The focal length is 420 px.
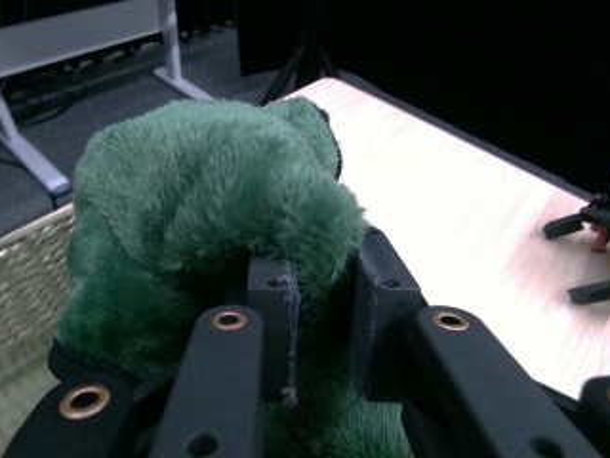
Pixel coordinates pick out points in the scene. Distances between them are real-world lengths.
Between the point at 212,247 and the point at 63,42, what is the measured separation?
1833 millimetres

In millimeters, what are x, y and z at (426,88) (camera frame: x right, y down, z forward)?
(467, -544, 1635)

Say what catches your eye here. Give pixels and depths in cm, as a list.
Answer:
- counter (464, 220): 53.8 cm
- plush toy (208, 191): 9.1 cm

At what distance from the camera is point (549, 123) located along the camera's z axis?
1375mm

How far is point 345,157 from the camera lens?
0.595 metres

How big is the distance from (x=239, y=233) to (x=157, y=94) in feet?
6.529

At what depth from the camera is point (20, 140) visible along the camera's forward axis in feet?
4.817

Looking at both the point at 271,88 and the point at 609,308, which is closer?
the point at 609,308

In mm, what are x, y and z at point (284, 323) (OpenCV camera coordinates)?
(-4, 18, 79)

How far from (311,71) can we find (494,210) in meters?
1.406

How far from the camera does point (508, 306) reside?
1.488 ft

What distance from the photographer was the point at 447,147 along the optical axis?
64.3 cm

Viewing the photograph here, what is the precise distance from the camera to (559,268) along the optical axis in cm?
50.3

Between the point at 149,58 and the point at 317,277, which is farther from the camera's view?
the point at 149,58

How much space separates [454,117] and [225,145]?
1.676m

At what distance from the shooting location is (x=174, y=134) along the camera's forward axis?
0.318 feet

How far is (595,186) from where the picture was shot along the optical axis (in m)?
1.371
